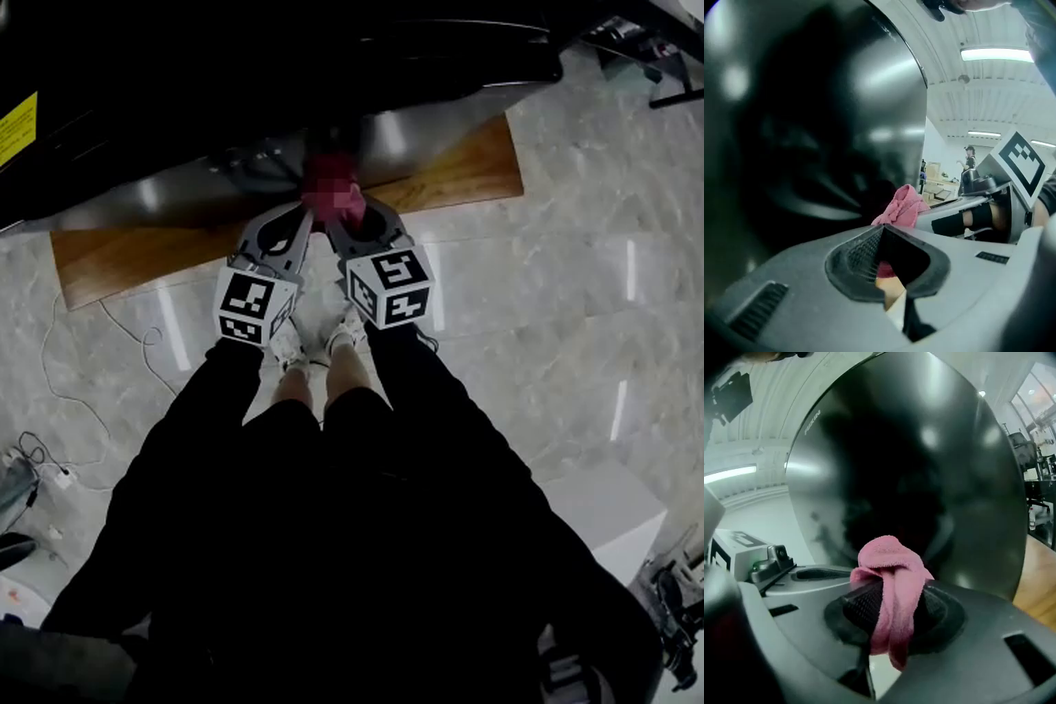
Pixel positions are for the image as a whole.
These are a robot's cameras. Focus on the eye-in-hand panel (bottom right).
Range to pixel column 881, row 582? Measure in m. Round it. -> About 0.10 m.
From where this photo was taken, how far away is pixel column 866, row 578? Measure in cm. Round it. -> Looks like 10 cm.
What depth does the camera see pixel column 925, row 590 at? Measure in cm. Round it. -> That's 8 cm.
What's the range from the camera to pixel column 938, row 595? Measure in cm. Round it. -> Maybe 6 cm.
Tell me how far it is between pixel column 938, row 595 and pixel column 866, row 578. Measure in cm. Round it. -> approx 7 cm
